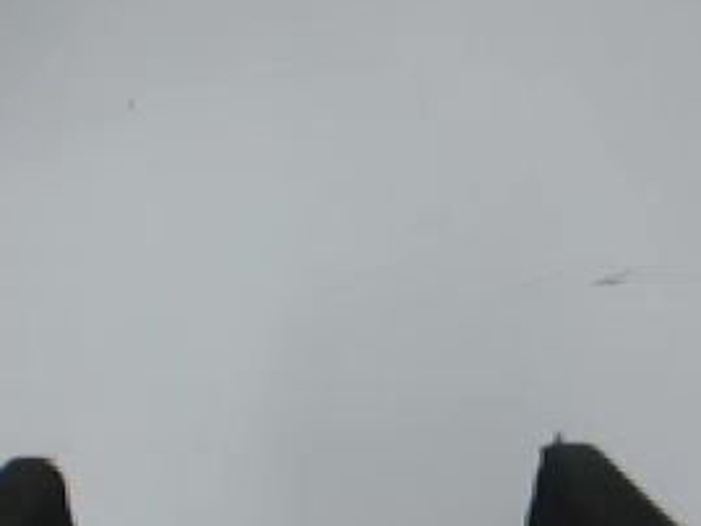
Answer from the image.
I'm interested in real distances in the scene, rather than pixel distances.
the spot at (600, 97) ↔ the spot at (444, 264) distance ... 9 cm
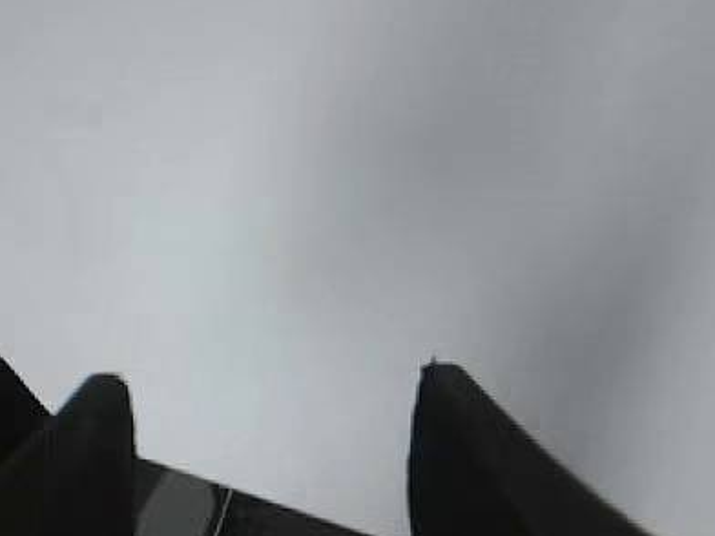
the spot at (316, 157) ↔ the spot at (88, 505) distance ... 22 cm
